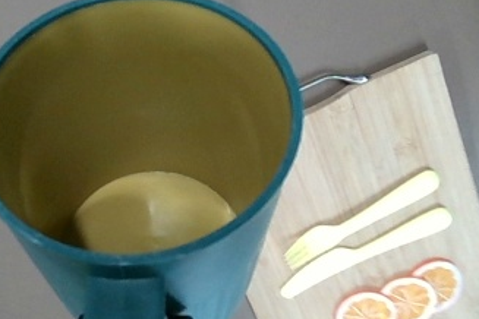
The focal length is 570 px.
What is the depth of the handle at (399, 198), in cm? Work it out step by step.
Physical size ~ 9.7 cm
Endpoints: (346, 230), (436, 176)
Size in pixels = sqrt((436 - 346)**2 + (230 - 176)**2) = 105 px
Depth = focal length * physical size / size in pixels = 570 * 9.7 / 105 = 52.7 cm
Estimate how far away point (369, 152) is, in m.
0.516
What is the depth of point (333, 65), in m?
0.507
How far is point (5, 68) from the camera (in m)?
0.145
